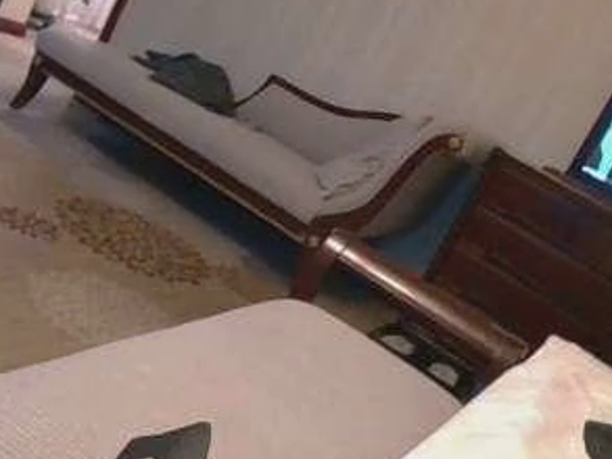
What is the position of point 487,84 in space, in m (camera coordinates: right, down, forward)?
(0.777, -0.619, 3.486)

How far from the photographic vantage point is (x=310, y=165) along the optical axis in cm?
345.7

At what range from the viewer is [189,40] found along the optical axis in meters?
4.013

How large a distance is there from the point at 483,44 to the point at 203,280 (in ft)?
5.323

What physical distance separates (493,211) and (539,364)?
1669 millimetres

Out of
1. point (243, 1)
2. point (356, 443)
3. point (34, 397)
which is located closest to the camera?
point (34, 397)

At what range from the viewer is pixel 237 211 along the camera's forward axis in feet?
12.357

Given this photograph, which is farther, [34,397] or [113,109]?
[113,109]

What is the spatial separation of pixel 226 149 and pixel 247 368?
2.040 meters

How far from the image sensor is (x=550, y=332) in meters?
2.956

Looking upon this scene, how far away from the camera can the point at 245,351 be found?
4.272ft

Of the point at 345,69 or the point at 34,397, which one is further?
the point at 345,69

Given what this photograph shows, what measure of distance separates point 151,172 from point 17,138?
0.672 m

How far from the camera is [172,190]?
3.579 metres

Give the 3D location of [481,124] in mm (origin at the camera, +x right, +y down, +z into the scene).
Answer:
(753, -452, 3501)

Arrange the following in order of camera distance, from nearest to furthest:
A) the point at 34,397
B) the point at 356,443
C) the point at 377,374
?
the point at 34,397, the point at 356,443, the point at 377,374

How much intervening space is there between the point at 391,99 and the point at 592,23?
0.895m

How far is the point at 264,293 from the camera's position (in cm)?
293.7

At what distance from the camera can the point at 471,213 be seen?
3065mm

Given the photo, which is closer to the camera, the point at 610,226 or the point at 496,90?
the point at 610,226

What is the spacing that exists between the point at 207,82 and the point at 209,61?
0.948ft

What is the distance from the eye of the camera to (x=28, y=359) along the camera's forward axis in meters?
1.817

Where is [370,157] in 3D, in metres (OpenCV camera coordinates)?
(0.253, -0.279, 3.188)
